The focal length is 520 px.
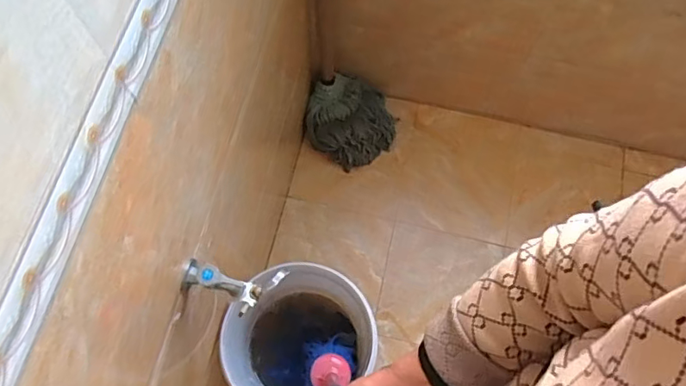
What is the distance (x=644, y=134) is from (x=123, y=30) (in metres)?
1.288

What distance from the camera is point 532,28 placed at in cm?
109.2

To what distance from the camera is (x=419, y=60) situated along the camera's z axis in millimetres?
1294

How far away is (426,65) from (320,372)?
0.783 meters

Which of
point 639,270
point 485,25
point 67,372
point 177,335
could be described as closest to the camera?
point 639,270

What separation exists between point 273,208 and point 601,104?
0.849 m

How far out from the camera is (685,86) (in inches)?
44.03

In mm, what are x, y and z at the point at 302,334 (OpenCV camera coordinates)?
(-93, 322, 1171)

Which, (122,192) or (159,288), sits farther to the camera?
(159,288)

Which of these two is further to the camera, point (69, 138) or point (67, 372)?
point (67, 372)

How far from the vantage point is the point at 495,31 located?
1134 mm

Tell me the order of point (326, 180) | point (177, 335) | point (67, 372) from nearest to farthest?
point (67, 372) → point (177, 335) → point (326, 180)

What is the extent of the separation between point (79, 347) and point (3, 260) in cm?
15.9

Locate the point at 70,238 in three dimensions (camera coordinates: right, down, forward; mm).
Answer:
(-225, 37, 425)

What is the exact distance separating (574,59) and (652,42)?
0.153 m

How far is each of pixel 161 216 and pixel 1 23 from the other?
0.327m

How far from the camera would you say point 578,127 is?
4.454ft

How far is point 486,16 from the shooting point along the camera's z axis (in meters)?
1.106

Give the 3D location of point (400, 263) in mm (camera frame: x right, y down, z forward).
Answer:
(148, 181, 1330)

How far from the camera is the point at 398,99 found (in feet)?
4.738

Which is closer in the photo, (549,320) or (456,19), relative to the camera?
(549,320)

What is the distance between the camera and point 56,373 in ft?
1.466

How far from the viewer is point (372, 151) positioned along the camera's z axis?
139.4 centimetres
